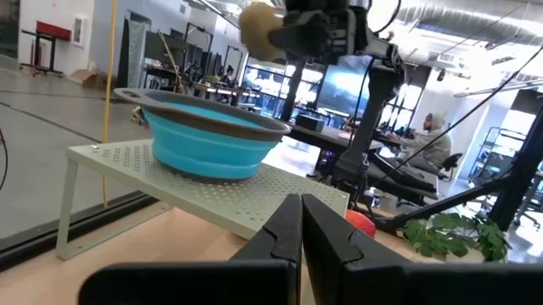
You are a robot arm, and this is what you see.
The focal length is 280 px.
(1) Along the gripper's pointing direction, how far is the fingertip plane from the blue bowl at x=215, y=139? Give it in meters.
Solution: 0.179 m.
(2) Is the gripper pointing at the blue bowl tightly enough, meaning within 0.04 m?
Solution: No.
